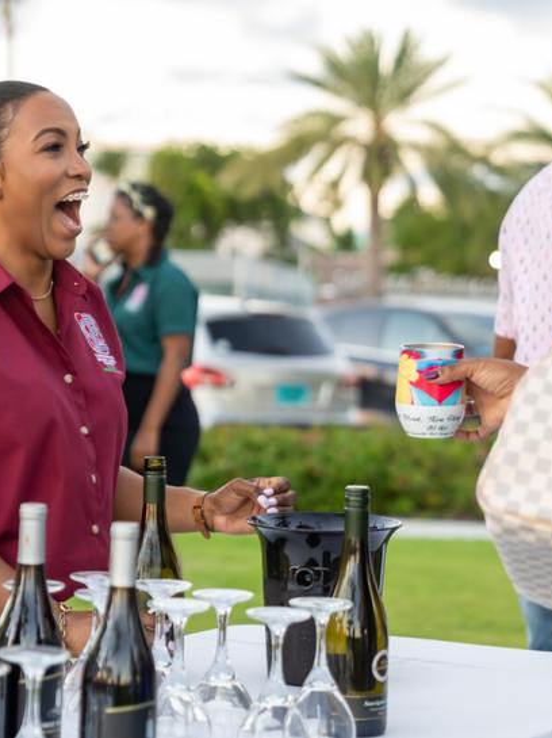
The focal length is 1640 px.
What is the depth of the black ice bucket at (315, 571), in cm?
276.6
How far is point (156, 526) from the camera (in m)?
3.15
